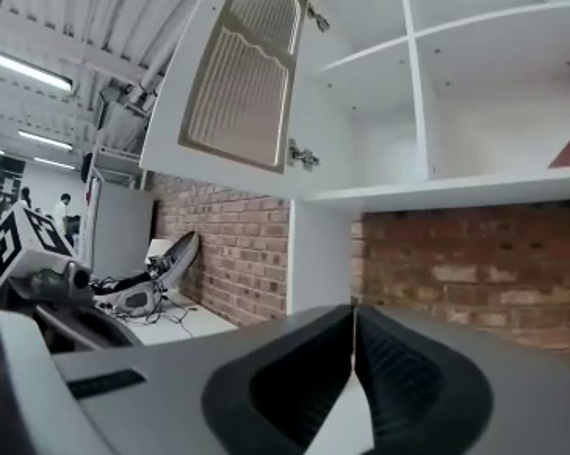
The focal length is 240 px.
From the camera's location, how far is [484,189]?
0.917 ft

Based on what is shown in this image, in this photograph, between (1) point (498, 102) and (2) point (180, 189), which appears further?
(2) point (180, 189)

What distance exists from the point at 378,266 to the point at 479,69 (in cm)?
61.7

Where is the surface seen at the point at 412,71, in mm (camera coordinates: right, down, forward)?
(217, -283, 323)

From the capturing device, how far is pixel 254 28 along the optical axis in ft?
1.359

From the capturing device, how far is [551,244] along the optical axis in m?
0.334

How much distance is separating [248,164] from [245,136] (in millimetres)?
53

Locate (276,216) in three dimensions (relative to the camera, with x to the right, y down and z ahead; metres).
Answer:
(-0.038, -0.046, 1.036)

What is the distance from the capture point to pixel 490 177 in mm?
245

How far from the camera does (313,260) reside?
1.851ft

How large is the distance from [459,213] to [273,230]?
0.737m

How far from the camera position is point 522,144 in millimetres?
341

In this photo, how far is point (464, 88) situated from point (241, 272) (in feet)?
3.835

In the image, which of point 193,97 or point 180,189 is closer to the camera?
point 193,97

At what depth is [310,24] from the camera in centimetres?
52.1

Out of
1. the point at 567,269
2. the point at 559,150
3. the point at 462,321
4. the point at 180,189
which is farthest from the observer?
the point at 180,189

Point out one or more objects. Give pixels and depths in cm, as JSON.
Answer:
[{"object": "white shelves", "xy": [506, 86], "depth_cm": 35.0}]

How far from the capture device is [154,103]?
2.412 m
